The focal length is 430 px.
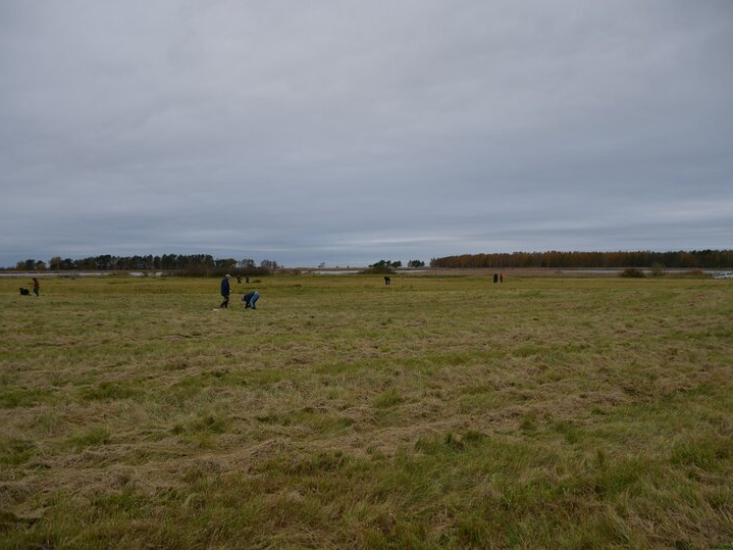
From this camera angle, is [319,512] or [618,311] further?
[618,311]

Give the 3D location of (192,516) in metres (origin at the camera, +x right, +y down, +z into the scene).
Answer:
(-1.67, 2.32, 4.09)

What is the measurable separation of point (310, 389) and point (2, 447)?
4818 mm

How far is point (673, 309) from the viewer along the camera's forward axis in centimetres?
2344

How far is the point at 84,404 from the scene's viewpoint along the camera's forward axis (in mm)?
7777

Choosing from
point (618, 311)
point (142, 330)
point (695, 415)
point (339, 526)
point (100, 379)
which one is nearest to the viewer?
point (339, 526)

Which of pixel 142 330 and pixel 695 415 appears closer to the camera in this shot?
pixel 695 415

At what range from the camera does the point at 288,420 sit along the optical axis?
22.8 feet

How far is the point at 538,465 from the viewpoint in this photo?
17.3 feet

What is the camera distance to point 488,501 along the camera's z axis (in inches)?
174

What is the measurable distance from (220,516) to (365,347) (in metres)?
9.40

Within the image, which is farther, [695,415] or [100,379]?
[100,379]

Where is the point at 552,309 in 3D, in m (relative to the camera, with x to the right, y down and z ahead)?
(11.09, 2.11, 25.75)

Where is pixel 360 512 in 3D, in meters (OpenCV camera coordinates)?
(-0.06, 2.35, 4.22)

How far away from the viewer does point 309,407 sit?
755 centimetres

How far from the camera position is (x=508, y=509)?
4.32 meters

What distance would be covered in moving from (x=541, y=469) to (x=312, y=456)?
2.78m

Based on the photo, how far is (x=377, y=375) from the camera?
9.79 m

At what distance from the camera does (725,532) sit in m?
3.95

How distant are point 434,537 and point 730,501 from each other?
3.10 metres

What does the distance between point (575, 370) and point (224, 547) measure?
8.91m

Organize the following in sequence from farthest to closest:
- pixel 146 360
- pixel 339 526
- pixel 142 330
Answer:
pixel 142 330, pixel 146 360, pixel 339 526

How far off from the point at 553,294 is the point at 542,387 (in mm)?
32103
